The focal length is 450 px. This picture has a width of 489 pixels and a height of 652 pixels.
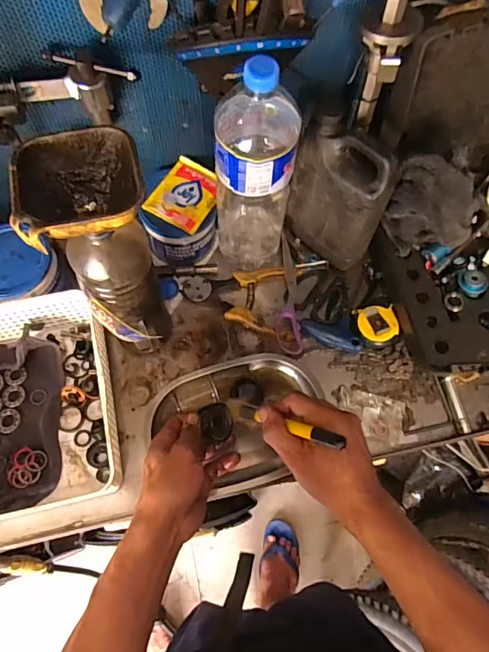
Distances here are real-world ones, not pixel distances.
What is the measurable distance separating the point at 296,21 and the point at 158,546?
1.634 feet

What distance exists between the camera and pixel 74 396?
56.5 cm

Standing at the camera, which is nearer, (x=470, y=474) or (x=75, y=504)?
(x=75, y=504)

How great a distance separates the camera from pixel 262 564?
3.998 ft

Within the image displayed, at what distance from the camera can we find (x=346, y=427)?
0.42 metres

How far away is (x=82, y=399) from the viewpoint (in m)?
0.57

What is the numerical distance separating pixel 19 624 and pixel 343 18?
4.913 feet

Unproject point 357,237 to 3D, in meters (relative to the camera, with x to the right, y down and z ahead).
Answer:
(0.148, -0.116, 0.589)

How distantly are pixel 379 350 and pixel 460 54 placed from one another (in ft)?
1.15

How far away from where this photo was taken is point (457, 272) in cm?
59.6

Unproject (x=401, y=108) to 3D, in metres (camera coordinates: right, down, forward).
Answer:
(0.181, -0.250, 0.517)

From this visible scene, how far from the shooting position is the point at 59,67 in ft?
1.50

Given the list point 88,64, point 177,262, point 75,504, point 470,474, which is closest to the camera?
point 88,64

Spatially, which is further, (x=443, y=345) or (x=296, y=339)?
(x=296, y=339)

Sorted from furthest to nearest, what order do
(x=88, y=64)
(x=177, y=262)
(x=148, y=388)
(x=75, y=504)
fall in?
(x=177, y=262) → (x=148, y=388) → (x=75, y=504) → (x=88, y=64)

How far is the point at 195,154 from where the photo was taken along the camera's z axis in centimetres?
60.1

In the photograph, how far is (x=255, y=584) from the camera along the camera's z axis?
118.9cm

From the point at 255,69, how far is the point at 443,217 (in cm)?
27.9

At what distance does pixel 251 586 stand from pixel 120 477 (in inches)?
33.15

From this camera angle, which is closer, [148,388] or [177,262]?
[148,388]

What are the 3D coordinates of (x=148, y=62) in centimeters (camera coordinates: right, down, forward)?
(-10.3, -28.1, 48.0)

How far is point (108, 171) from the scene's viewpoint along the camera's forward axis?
37.1 centimetres

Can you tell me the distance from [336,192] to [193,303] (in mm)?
243
